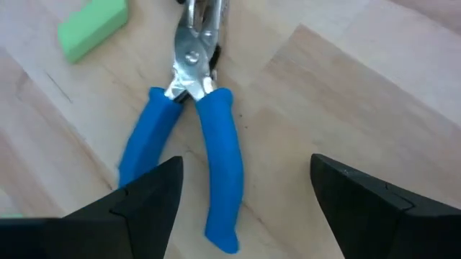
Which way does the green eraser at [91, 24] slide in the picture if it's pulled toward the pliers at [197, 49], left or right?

Right

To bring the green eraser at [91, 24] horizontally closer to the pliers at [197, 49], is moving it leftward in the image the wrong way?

Yes

